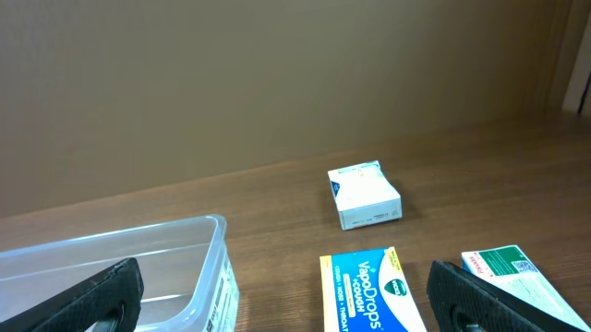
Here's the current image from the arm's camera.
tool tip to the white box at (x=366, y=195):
316 mm
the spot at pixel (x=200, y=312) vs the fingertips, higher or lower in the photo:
lower
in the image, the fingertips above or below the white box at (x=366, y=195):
below
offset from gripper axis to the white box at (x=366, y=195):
right 95 mm, down 130 mm
